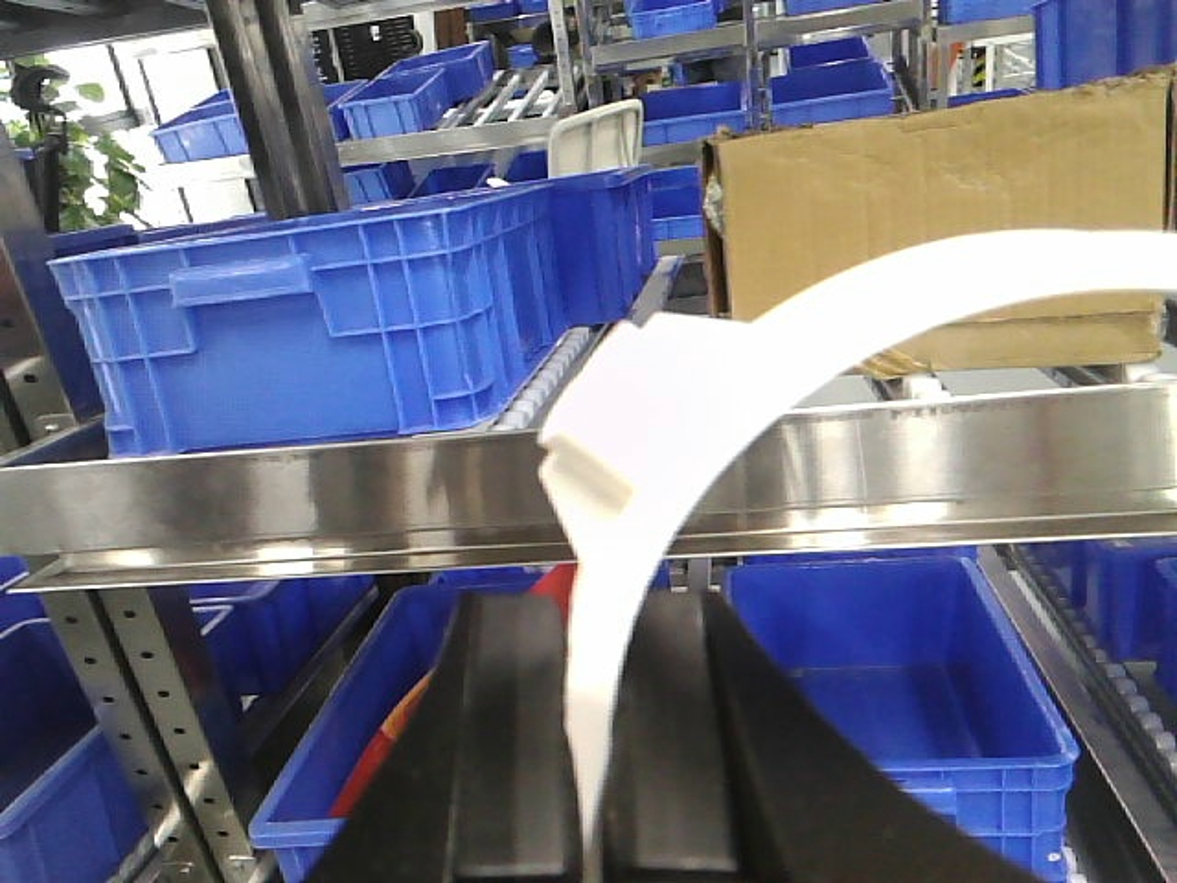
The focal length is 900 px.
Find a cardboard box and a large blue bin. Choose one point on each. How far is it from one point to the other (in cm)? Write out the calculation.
Cardboard box: at (822, 197), depth: about 66.9 cm
Large blue bin: at (354, 322), depth: about 67.2 cm
Gap across the image: about 36.1 cm
Depth gap = 67.2 - 66.9 = 0.3 cm
Straight-line distance = sqrt(gap across the image^2 + depth gap^2) = sqrt(36.1^2 + 0.3^2) = 36.1 cm
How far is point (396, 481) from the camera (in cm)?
65.3
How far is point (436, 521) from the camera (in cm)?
65.3
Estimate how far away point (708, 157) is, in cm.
70.7
